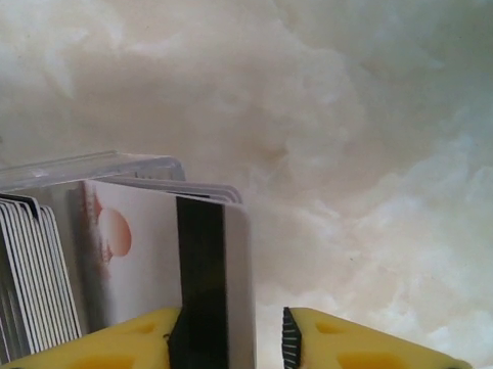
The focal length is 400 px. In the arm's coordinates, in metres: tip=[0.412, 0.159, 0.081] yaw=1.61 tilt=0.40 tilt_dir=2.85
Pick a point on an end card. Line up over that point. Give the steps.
End card: pixel (205, 283)
Where the gripper would land: (238, 327)
Gap right in the picture ≈ -0.008 m
Gap up in the picture ≈ 0.014 m
Picture right, in the arm's axes = (cos(yaw), sin(yaw)) = (cos(1.61), sin(1.61)) = (-0.039, 0.999)
Picture up, in the arm's axes = (-sin(yaw), cos(yaw)) = (-0.999, -0.039)
Move = gap right × picture right + gap up × picture up = -0.008 × (-0.039, 0.999) + 0.014 × (-0.999, -0.039) = (-0.014, -0.009) m
Goal = tip + move = (0.412, 0.159) + (-0.014, -0.009) = (0.398, 0.150) m
Length of the move = √((-0.014)² + (-0.009)²) = 0.017 m
Lined up to begin with (within 0.02 m)? 0.017 < 0.02, so yes
